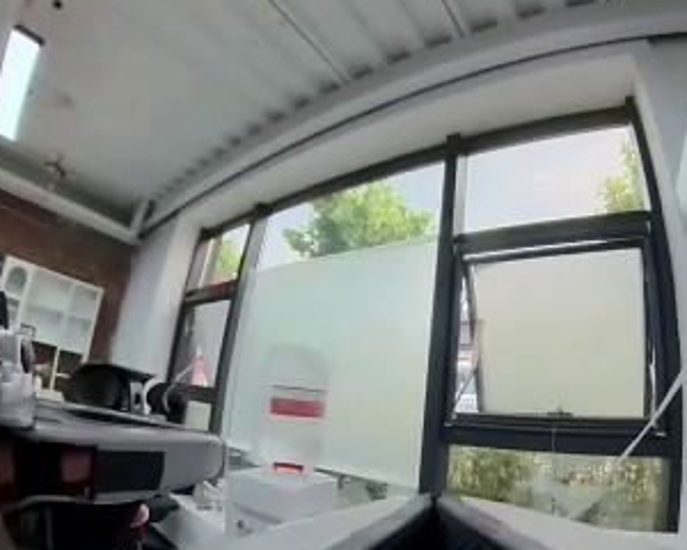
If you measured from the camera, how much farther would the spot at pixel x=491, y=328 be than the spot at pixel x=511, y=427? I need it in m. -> 0.31 meters.
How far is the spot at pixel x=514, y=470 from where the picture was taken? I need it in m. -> 1.08 meters.
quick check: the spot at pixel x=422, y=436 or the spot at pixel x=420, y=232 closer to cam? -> The spot at pixel x=422, y=436.
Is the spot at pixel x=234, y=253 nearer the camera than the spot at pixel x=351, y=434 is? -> No.
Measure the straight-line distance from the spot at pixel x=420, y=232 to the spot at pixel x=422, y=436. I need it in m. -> 1.02 meters.
